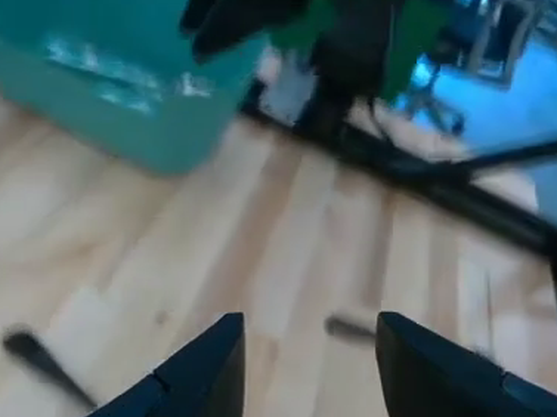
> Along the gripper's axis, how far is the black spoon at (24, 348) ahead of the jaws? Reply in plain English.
That'd be 0.201 metres.
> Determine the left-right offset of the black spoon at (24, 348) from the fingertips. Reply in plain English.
0.186 metres to the left or so.
